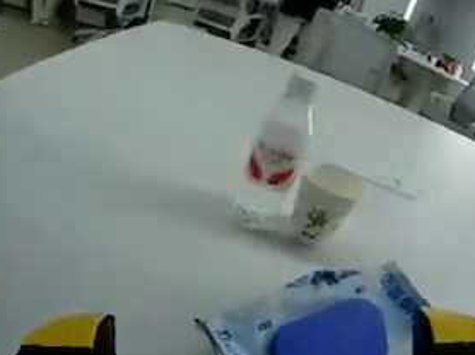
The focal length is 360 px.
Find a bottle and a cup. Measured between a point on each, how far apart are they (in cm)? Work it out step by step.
Bottle: pixel (274, 166), depth ≈ 35.2 cm
Cup: pixel (330, 188), depth ≈ 39.5 cm
Difference in the image plane ≈ 6.9 cm
Depth difference = 39.5 − 35.2 = 4.3 cm
Distance = √(difference in the image plane² + depth difference²) = √(6.9² + 4.3²) = 8.1 cm
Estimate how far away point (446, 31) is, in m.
4.83
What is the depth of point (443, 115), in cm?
292.1
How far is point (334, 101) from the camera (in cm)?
91.0
